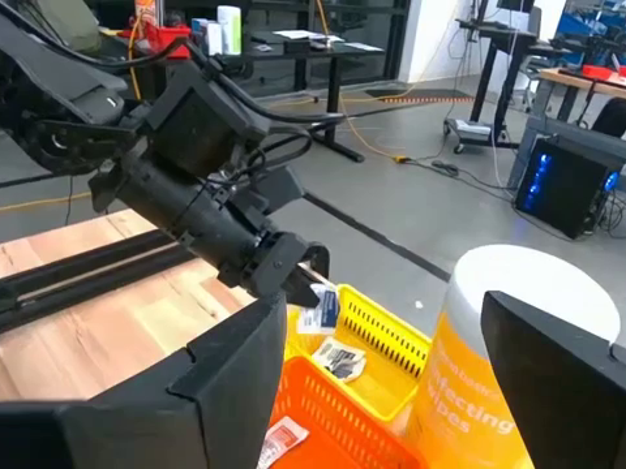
Operator: From this vantage point, how far off is the spot at (592, 119)?
Robot: 8.9 ft
Operator: From this vantage point, how far off is the spot at (374, 246)?
Robot: 7.1 ft
Operator: From this vantage point, how far off is the spot at (394, 82)?
Robot: 16.1 ft
Operator: From this vantage point, how far off is the spot at (583, 156)?
Robot: 7.4 ft
Operator: From this vantage point, how far off is the spot at (451, 198)?
Robot: 8.9 ft
Operator: From this vantage point, how far off is the spot at (313, 353)?
Robot: 1.6 ft
Operator: depth of the spot at (608, 287)
Robot: 6.7 ft
